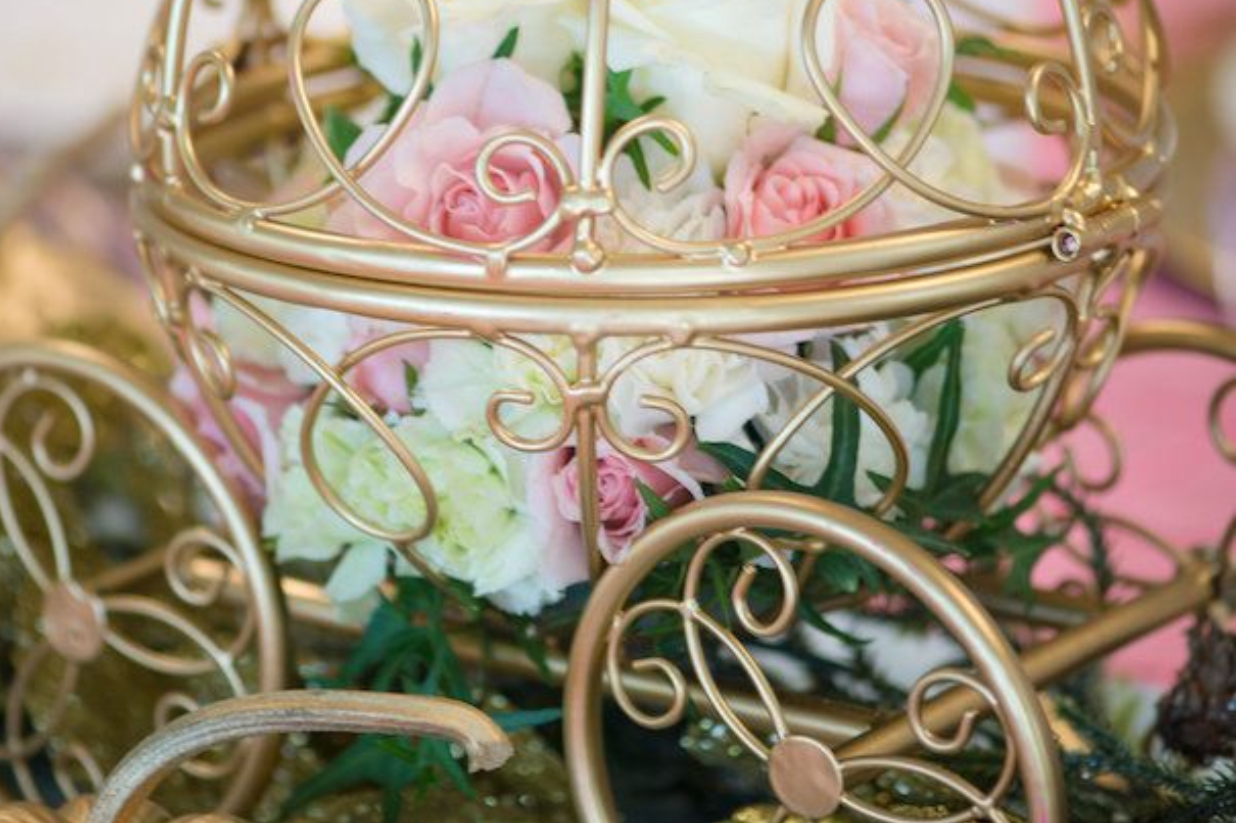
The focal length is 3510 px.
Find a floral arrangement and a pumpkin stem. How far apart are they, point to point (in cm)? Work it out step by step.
Floral arrangement: at (669, 199), depth ≈ 73.9 cm
Pumpkin stem: at (262, 721), depth ≈ 71.3 cm
Difference across the image ≈ 13.6 cm
Depth difference = 73.9 - 71.3 = 2.6 cm
Straight-line distance = √(difference across the image² + depth difference²) = √(13.6² + 2.6²) = 13.8 cm
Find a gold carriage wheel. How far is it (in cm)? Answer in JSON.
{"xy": [797, 746], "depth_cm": 71.5}
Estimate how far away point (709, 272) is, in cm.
70.5
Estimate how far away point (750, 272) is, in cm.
70.5
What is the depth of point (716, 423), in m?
0.726
